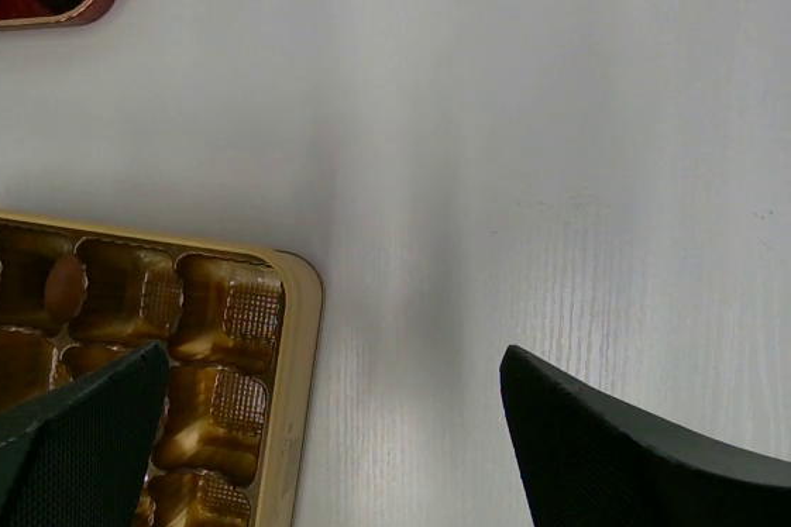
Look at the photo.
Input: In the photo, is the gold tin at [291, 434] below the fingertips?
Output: Yes.
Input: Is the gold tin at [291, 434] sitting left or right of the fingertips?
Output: Left.
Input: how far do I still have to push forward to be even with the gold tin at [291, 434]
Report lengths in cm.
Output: 1.9 cm.
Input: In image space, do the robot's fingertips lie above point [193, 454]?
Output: Yes.
